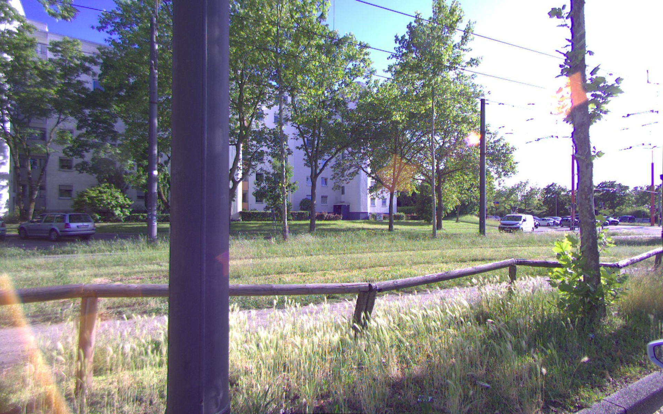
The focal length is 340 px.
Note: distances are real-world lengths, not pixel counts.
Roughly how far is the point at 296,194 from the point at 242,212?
11.5 metres

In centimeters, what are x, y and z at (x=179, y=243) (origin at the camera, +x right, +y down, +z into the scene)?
(-589, 123, 1297)

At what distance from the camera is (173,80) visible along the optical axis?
1785 millimetres

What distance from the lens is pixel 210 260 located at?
30.8 ft

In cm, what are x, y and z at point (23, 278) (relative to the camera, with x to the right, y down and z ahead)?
(-615, 131, 675)

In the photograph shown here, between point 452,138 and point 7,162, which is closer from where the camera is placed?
point 452,138

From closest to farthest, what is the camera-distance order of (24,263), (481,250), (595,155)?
(595,155)
(24,263)
(481,250)

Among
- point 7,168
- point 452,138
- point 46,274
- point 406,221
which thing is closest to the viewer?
point 46,274

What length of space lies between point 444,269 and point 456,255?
3.28m

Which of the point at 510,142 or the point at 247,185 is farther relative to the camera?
the point at 247,185

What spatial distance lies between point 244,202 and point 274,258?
38.4m

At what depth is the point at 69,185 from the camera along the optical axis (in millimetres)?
35083

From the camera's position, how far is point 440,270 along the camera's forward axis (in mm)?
7873

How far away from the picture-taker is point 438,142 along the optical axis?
35.9 m

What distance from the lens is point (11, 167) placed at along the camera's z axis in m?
31.4

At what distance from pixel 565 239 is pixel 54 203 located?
43.2 metres

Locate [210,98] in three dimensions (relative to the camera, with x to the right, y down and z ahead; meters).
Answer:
(-0.69, -0.59, 1.89)

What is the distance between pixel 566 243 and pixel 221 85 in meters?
4.65

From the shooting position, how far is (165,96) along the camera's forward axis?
182 centimetres

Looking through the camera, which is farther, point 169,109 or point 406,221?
point 406,221

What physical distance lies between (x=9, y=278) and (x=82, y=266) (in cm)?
198

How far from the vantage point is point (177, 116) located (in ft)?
5.90

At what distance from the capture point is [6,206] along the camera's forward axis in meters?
29.9
